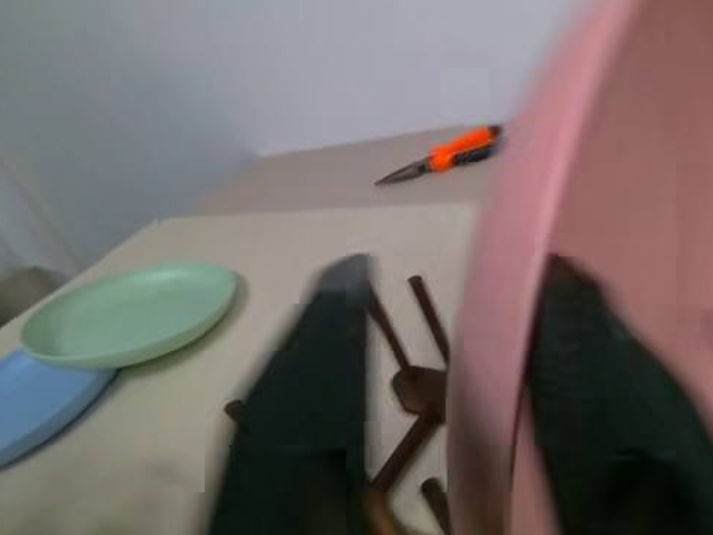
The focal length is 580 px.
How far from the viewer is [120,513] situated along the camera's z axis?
15.10 inches

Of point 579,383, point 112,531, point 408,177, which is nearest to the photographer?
point 579,383

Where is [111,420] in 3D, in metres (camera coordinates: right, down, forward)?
(-0.196, 0.122, 0.482)

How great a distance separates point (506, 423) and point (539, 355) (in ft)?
0.038

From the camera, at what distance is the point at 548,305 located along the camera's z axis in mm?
73

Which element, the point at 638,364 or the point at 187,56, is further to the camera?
the point at 187,56

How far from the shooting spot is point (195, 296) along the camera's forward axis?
60.4 centimetres

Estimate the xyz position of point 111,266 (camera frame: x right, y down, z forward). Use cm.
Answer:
(-33.8, -0.3, 82.1)

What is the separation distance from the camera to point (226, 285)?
0.580m

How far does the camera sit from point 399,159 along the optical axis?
2.376 feet

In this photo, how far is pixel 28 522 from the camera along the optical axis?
41.3 centimetres

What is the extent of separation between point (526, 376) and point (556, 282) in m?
0.013

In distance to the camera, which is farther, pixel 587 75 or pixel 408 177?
pixel 408 177

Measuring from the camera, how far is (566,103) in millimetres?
75

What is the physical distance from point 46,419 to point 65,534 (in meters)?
0.123

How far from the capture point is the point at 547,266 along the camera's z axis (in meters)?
0.078

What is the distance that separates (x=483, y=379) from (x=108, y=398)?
50.2 cm

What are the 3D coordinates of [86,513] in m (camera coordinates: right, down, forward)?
(-0.176, 0.160, 0.397)

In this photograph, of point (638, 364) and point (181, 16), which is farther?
point (181, 16)

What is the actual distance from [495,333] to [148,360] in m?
0.516

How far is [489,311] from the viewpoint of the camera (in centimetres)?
7.8

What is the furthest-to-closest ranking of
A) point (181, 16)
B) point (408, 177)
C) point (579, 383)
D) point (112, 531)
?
1. point (181, 16)
2. point (408, 177)
3. point (112, 531)
4. point (579, 383)

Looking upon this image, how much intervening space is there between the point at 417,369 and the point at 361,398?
0.970 ft
